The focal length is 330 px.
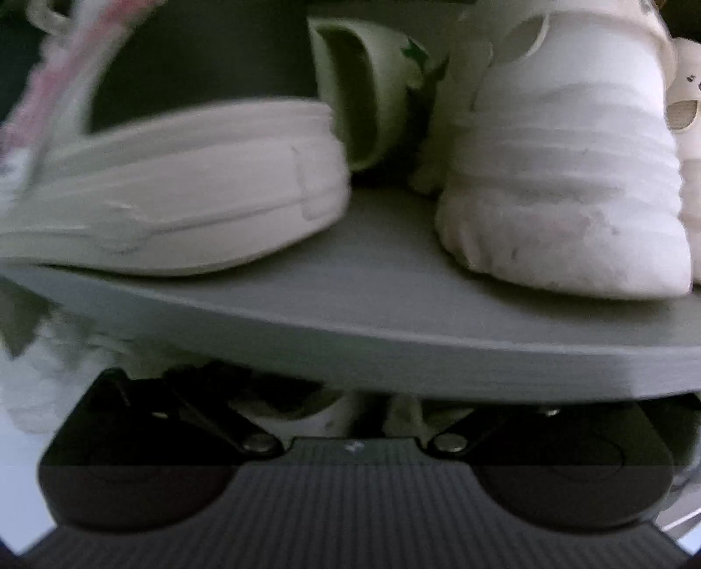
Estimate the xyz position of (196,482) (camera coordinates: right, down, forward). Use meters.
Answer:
(-0.030, 0.035, 0.047)

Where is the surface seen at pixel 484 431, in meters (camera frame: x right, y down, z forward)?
(0.029, 0.032, 0.065)

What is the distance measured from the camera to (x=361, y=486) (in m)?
0.050

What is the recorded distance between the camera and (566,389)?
0.219 feet

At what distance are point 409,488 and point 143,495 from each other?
0.159ft

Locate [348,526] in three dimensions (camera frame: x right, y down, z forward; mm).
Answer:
(-2, 37, 41)

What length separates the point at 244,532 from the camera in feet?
0.125

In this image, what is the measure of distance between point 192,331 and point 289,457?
42 mm

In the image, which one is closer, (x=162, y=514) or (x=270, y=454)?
(x=162, y=514)

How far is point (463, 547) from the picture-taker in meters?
0.036

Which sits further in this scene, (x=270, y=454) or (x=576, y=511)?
(x=270, y=454)

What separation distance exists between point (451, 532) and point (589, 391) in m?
0.053

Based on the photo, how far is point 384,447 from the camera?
2.42 inches

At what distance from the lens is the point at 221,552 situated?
3.3cm

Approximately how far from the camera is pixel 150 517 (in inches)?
1.44

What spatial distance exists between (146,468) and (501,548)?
0.212 feet

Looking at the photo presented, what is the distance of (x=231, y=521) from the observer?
0.130 ft

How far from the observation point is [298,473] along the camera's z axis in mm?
53

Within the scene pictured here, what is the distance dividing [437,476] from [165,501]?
0.049 metres

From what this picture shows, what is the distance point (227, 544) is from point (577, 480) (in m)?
0.063
